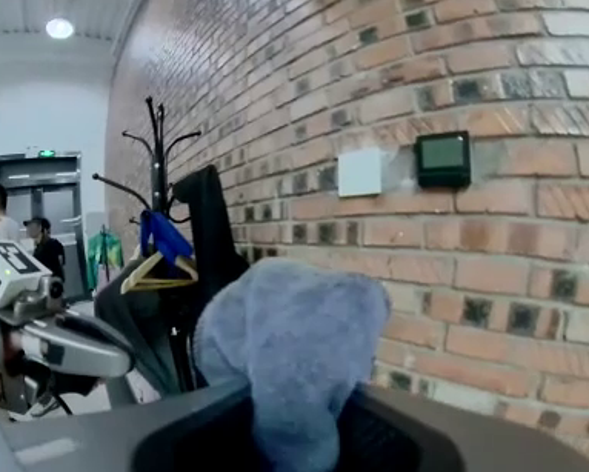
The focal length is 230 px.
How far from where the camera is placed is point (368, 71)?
41.7cm

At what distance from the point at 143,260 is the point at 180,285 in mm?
132

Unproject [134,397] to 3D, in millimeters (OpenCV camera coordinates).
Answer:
(-471, 446, 491)

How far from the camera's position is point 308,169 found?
1.744ft

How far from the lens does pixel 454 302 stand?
32.9 centimetres

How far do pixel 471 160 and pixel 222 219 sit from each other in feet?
1.928

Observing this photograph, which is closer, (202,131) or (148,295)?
(148,295)

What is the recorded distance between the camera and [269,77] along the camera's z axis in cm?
60.6

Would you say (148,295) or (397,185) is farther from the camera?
(148,295)

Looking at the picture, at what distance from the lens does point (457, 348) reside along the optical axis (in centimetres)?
31.9

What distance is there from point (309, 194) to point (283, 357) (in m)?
0.481

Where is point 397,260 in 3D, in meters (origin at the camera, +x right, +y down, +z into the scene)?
(0.187, 0.041, 0.398)

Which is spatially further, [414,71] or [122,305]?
[122,305]

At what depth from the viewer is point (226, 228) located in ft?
2.162

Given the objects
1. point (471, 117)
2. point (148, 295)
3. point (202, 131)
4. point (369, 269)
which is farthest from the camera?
point (202, 131)

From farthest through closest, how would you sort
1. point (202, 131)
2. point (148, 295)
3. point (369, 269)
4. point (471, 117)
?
point (202, 131) → point (148, 295) → point (369, 269) → point (471, 117)

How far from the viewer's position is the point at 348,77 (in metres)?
0.448

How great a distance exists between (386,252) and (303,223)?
20.9 cm

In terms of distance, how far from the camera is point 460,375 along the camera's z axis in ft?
1.015

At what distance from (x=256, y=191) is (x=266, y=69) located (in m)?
0.359

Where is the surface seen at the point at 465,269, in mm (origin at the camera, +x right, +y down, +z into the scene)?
(275, 46, 319)

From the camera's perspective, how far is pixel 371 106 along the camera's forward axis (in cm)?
42.0

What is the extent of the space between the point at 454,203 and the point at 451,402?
36.5cm
